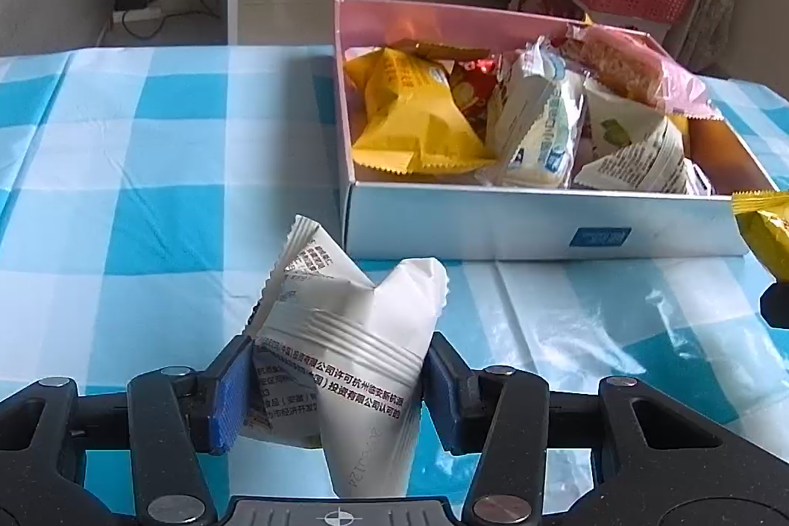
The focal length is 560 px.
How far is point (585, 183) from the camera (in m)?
0.280
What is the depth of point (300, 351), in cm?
12.1
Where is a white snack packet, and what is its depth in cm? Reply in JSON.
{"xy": [341, 344], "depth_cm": 11.9}
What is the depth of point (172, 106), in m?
0.326
